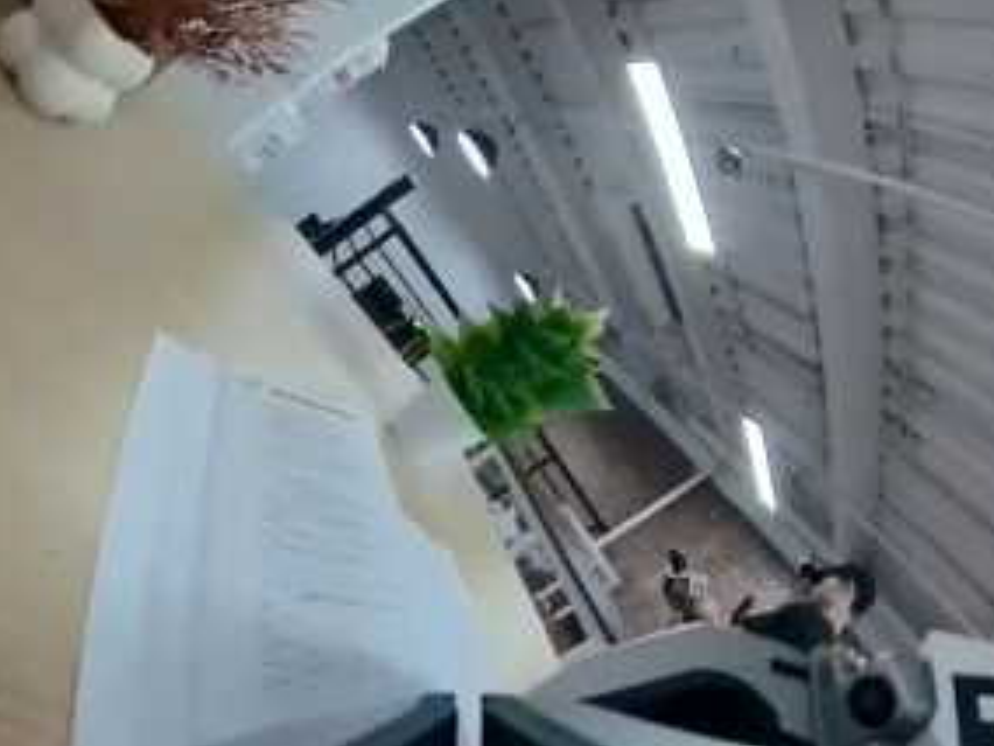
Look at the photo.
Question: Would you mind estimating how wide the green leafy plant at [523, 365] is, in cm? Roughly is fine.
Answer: approximately 18 cm

